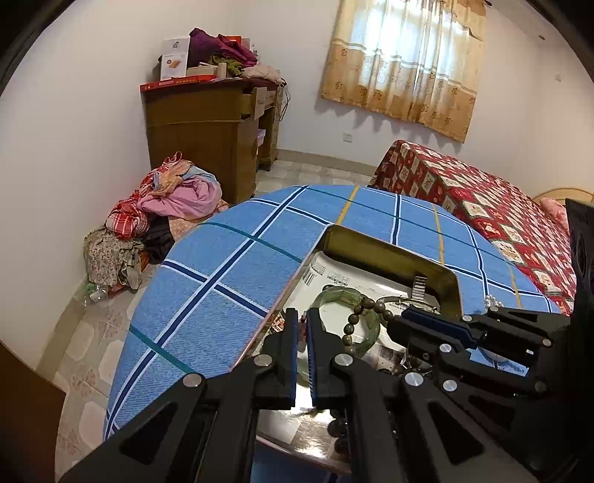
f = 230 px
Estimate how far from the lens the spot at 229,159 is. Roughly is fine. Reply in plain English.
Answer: From the lens, the spot at 229,159 is about 1028 millimetres away.
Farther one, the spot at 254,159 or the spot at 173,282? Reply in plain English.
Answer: Looking at the spot at 254,159 and the spot at 173,282, the one further back is the spot at 254,159.
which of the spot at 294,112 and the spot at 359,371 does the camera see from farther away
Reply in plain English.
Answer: Between the spot at 294,112 and the spot at 359,371, the object deeper in the scene is the spot at 294,112.
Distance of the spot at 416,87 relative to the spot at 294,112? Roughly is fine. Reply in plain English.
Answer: The 3D distance between the spot at 294,112 and the spot at 416,87 comes to 1174 millimetres.
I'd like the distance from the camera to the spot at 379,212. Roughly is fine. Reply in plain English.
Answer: The spot at 379,212 has a depth from the camera of 333 millimetres.
